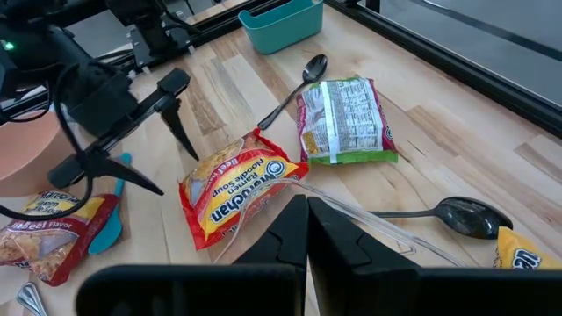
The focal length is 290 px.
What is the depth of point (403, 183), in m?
0.321
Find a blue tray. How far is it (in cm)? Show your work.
Position in the image: (290, 23)
Edges: (247, 34), (321, 18)
Apparent span = √((321 - 247)² + (34 - 18)²) = 76 px
Physical span ≈ 14.2 cm
Distance from the camera = focal length × physical span / apparent span = 290 × 14.2 / 76 = 54.2 cm
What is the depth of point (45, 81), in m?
0.268
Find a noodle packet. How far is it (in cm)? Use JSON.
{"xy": [518, 254], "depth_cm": 21.6}
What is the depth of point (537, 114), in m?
0.326
